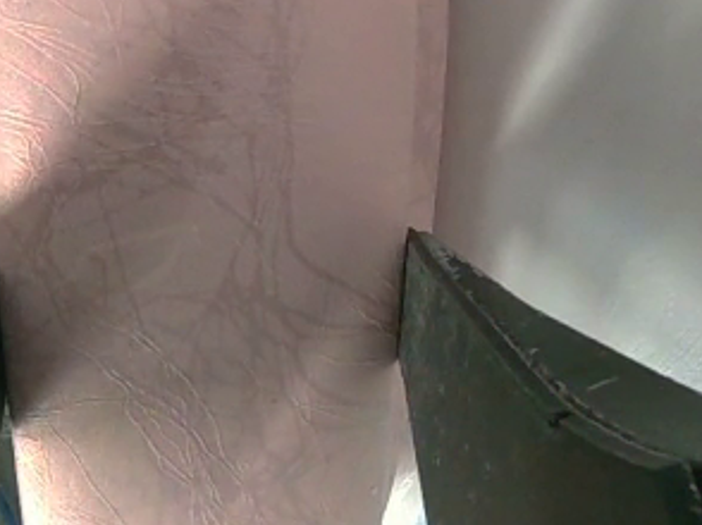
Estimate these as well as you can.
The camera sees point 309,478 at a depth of 15.0 cm.
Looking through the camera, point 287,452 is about 14.7 cm away.
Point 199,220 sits 12.5 cm from the camera.
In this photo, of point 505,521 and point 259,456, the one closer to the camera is point 505,521.
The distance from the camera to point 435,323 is 12.7 cm.
